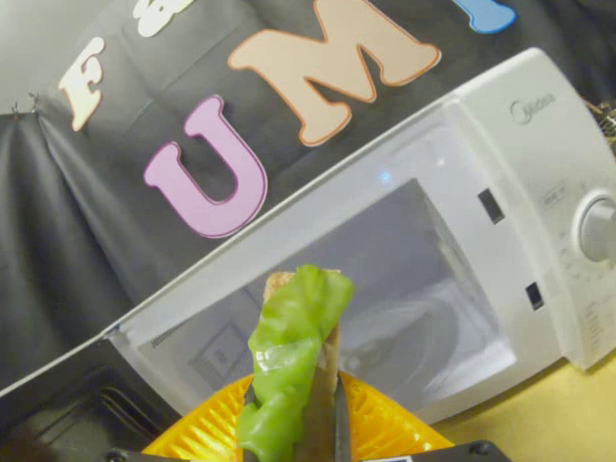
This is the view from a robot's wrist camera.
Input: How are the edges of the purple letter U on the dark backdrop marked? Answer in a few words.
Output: With a darker purple outline
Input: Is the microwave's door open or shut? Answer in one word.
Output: Open
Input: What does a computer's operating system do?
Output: It manages the computer's hardware and lets other programs run on it.
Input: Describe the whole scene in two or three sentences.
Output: A gripper with orange-yellow parts holds a bright green, leafy-looking item with something light brown behind it. Beyond it is a white microwave, seen at a tilt. Behind the microwave hangs a dark sheet decorated with large colourful letters.
Input: Any idea how far the point at (289, 372) is from the spot at (89, 115)? Use a full sentence.
Output: The direct distance between the point at (289, 372) and the spot at (89, 115) works out to 101.7 cm.
